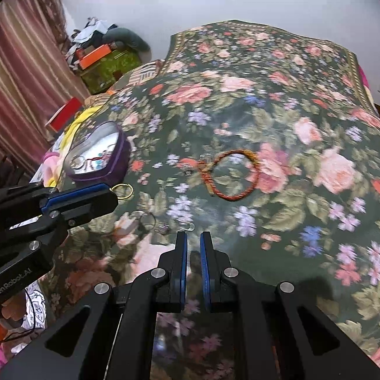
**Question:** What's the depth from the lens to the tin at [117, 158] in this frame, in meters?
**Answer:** 0.202 meters

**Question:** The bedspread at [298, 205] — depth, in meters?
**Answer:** 0.129 meters

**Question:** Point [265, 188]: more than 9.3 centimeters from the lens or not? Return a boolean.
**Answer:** true

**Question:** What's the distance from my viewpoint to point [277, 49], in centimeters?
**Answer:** 41.3 centimeters

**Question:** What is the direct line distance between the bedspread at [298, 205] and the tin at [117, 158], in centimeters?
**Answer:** 19.7 centimeters

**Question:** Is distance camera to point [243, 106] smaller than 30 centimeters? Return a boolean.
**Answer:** true

